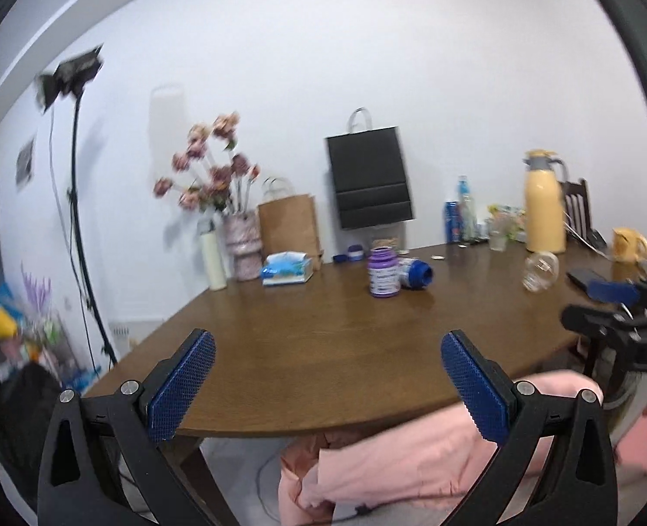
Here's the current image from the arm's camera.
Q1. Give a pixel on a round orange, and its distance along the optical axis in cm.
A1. I don't see any round orange in this image.

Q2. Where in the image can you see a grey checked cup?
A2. I'd need a view that shows the grey checked cup, and this one doesn't.

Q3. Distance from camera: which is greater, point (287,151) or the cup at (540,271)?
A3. point (287,151)

